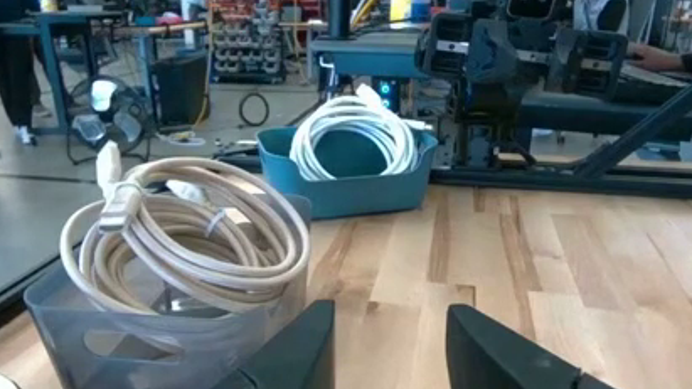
So how far is the surface at x=71, y=271 from the blue bin @ x=346, y=191 in mm?
344 millimeters.
whether the surface at x=448, y=282 is farther from the viewer than the surface at x=655, y=181
True or false?
False.
I want to know how far the surface at x=248, y=15 is from the camera. In mm, please.
4367 millimeters.
Distance of the blue bin @ x=346, y=191 from the lens in mm?
603 millimeters.
